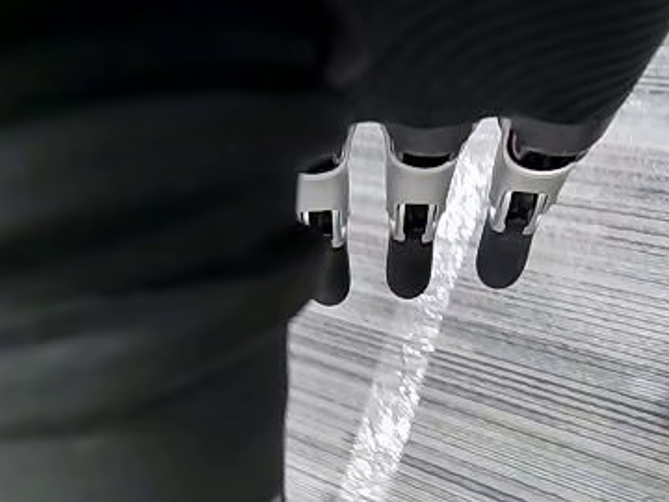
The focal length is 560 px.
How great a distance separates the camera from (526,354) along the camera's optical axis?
530 mm

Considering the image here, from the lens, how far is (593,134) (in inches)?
5.38

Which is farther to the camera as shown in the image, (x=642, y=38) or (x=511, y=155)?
(x=511, y=155)

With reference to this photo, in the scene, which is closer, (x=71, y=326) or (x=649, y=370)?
(x=71, y=326)

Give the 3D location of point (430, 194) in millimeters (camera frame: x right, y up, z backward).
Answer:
(27, 15, -158)

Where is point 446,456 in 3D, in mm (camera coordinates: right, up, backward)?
(111, -202, -527)

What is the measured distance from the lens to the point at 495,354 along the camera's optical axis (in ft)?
1.775

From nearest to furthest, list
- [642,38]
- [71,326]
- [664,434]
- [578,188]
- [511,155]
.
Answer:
[71,326], [642,38], [511,155], [664,434], [578,188]

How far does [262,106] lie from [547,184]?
0.410ft

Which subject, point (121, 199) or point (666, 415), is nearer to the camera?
point (121, 199)

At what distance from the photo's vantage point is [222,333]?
0.174ft

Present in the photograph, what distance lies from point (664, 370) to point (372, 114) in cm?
50.7

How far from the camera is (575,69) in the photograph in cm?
7.9

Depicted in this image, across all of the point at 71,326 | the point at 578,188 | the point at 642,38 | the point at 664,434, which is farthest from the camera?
the point at 578,188

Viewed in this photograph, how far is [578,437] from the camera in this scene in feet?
1.600

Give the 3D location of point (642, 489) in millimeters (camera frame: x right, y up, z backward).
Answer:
(269, -208, -454)

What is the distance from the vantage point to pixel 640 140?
556 mm

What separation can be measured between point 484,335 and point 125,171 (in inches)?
21.18

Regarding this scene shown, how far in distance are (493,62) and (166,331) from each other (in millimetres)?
53

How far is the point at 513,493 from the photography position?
0.492 meters

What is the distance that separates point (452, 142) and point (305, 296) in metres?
0.088

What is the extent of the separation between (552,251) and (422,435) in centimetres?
22.5

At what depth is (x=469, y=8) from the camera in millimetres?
67
